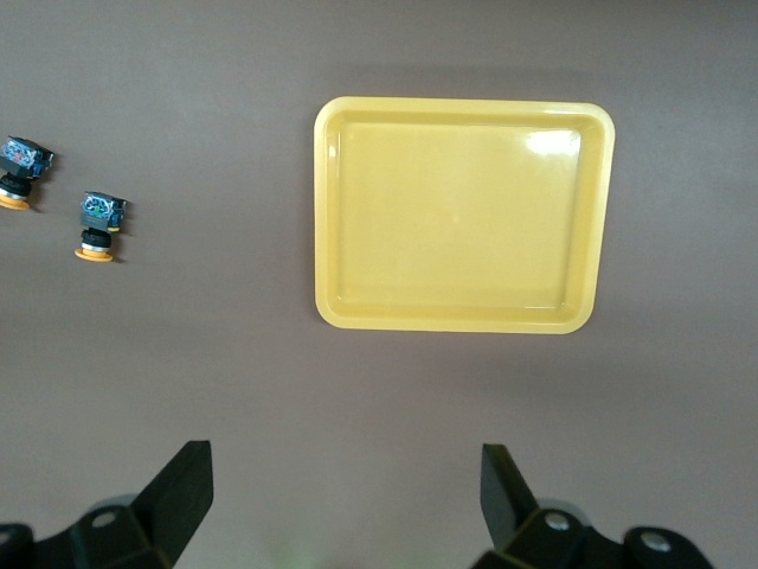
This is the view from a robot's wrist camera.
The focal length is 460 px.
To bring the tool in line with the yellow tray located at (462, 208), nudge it right.
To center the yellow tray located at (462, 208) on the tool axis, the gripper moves 11.1 cm to the right and 10.8 cm up.
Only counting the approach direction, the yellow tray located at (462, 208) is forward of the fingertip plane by 40.3 cm.
